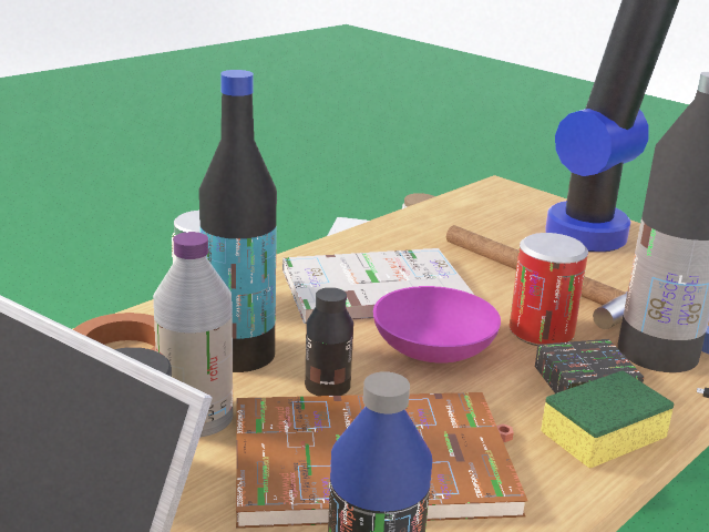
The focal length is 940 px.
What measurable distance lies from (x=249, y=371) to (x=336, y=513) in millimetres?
353

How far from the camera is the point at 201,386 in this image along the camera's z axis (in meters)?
0.84

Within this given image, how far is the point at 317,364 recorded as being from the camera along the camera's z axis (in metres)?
0.92

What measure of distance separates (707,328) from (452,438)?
374 millimetres

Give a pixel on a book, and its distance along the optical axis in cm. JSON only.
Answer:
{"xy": [367, 277], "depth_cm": 113.8}

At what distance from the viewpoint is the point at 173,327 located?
2.667 feet

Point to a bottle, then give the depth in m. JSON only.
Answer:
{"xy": [243, 225], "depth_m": 0.895}

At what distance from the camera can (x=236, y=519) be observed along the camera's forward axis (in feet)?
2.50

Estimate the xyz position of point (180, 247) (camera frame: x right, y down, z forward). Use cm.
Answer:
(-14.9, -1.6, 80.2)

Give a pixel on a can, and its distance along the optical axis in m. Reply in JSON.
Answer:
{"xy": [547, 288], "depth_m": 1.006}

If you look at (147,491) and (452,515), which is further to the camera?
(452,515)

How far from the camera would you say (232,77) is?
0.86 meters

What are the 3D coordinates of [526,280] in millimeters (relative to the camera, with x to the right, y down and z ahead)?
(187, 16, 1017)

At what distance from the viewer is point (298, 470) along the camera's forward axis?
0.80 m

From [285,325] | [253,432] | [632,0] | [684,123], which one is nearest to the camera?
[253,432]

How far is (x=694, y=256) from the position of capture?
0.94 m

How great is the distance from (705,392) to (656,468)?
0.15 metres

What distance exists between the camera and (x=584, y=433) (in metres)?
0.84

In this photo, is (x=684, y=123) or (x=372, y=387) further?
(x=684, y=123)

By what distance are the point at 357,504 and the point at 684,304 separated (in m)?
0.50
